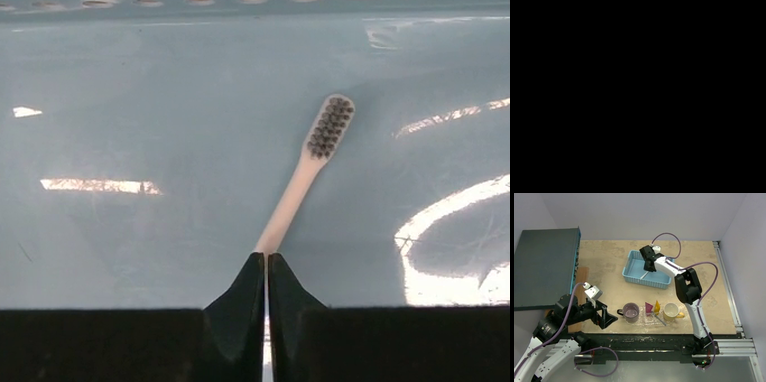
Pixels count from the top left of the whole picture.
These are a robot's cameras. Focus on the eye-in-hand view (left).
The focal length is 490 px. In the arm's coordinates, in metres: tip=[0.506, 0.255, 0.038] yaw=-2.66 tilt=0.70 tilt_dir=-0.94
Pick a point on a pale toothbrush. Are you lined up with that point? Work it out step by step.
Pale toothbrush: pixel (305, 172)
Where the gripper would land, going straight down: (272, 244)
Error right in the picture ≈ 0.011 m
Error up in the picture ≈ 0.025 m
Picture right, in the arm's axes = (cos(yaw), sin(yaw)) = (cos(-2.66), sin(-2.66)) = (-0.886, -0.463)
Picture up, in the arm's axes = (-sin(yaw), cos(yaw)) = (0.463, -0.886)
Move = error right × picture right + error up × picture up = 0.011 × (-0.886, -0.463) + 0.025 × (0.463, -0.886) = (0.002, -0.027) m
Goal = tip + move = (0.506, 0.255) + (0.002, -0.027) = (0.508, 0.228) m
Length of the move = √(0.002² + (-0.027)²) = 0.027 m
Lined up (within 0.02 m)? 0.027 ≥ 0.02, so no
